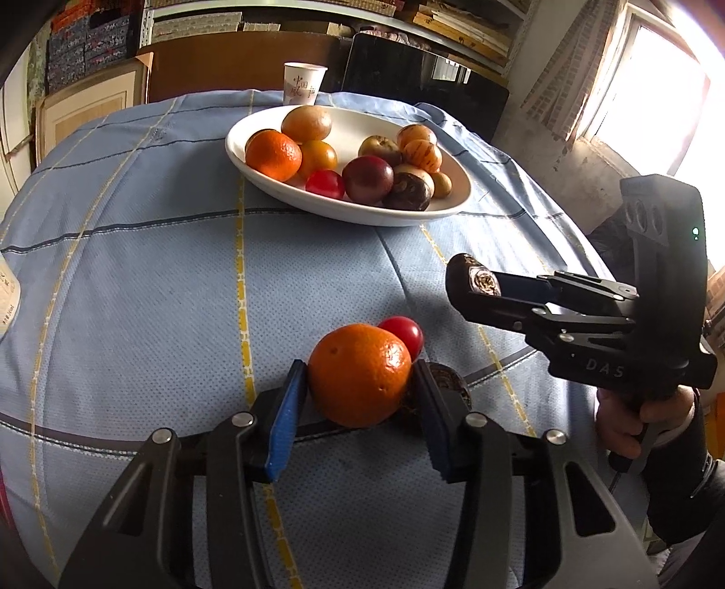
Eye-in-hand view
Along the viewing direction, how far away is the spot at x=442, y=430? ~0.075 metres.
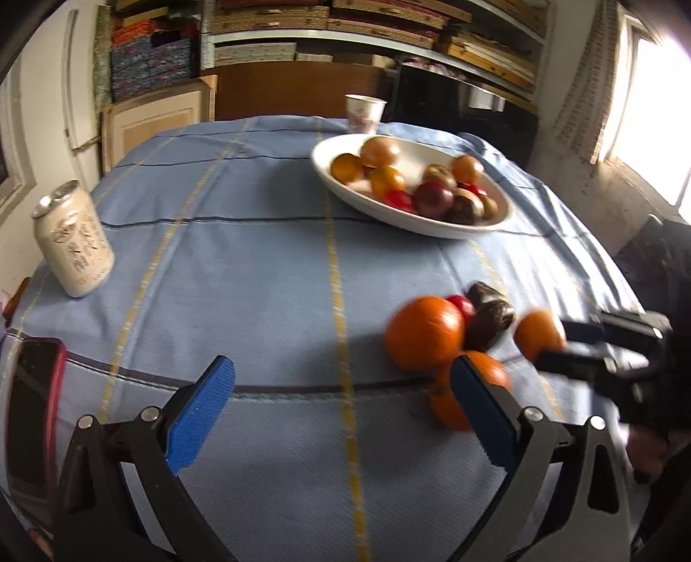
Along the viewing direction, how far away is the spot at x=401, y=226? ~0.233 metres.
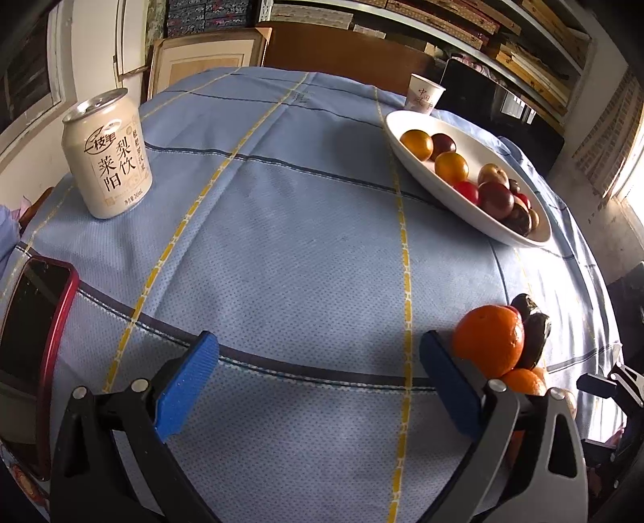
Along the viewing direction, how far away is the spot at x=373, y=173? ~0.227 metres.
